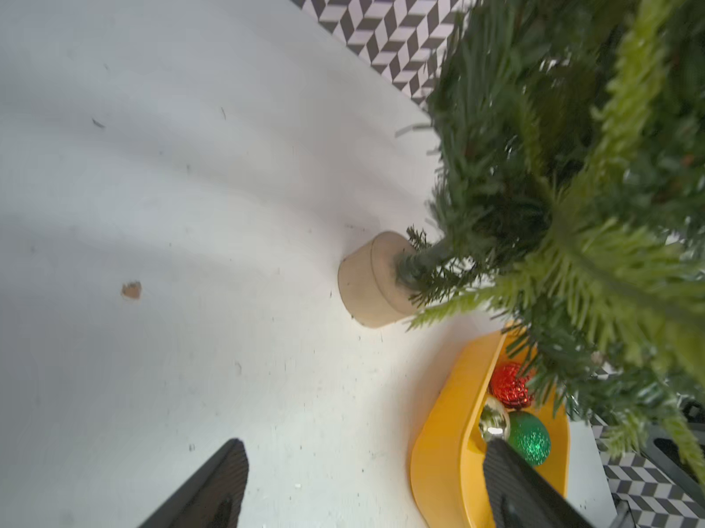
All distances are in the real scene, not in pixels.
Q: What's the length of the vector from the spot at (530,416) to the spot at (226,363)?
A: 37.4 cm
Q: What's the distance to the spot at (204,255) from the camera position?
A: 21.3 cm
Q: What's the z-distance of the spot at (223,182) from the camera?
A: 24.3 cm
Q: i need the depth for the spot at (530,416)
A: 37.5 cm
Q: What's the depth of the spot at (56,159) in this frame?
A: 17.3 cm
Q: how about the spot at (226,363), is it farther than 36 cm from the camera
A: no
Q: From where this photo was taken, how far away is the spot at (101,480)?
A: 14.1 cm
